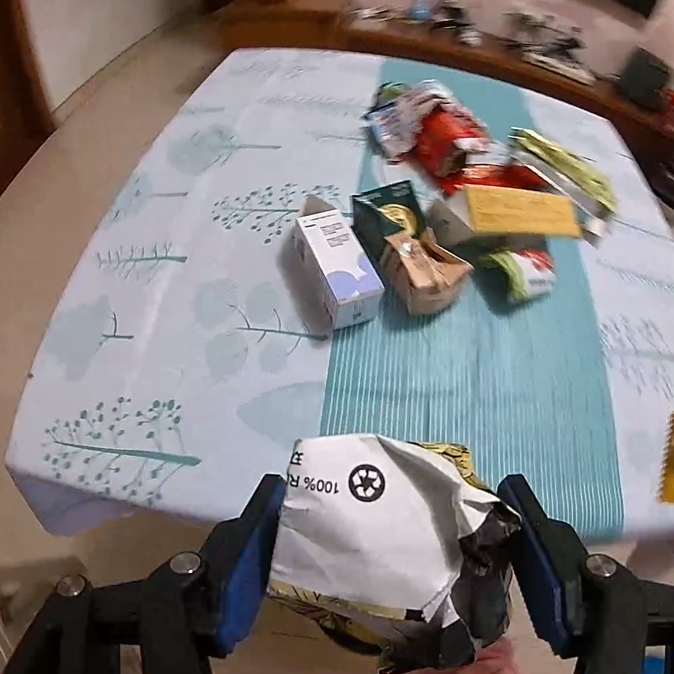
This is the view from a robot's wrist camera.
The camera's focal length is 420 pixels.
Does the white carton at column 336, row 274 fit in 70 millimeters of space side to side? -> yes
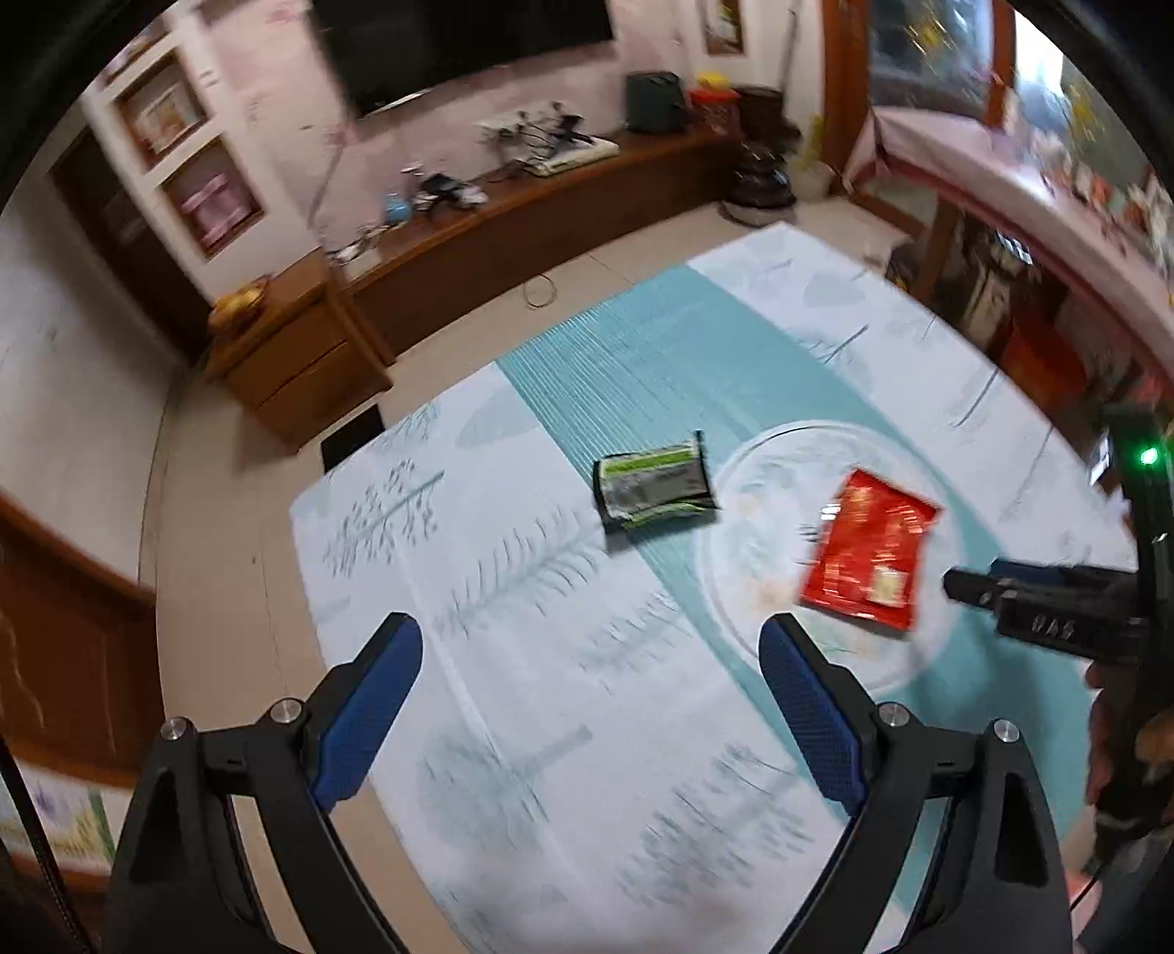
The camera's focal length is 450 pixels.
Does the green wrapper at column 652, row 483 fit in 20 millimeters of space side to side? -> no
